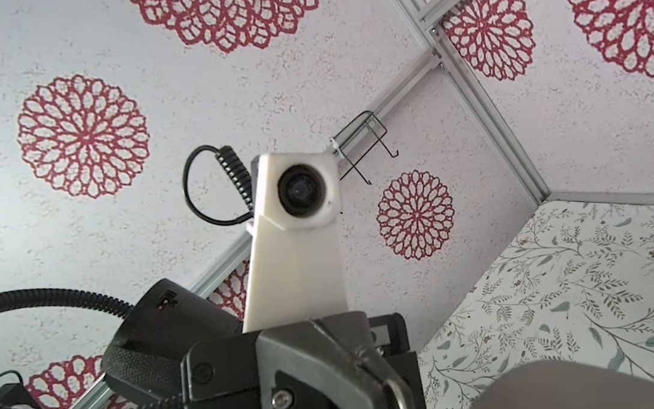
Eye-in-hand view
Prompt: depth of the surface at (x=0, y=107) relative to the surface at (x=581, y=50), how much more
Response: 5.7 in

Prompt: What's the depth to the surface at (x=647, y=57)?
Response: 18.1 in

Prompt: The surface at (x=550, y=309) or the surface at (x=401, y=27), farther from camera?
Response: The surface at (x=401, y=27)

Prompt: Say how far the surface at (x=0, y=107) is from the surface at (x=401, y=27).
Response: 25.0 in

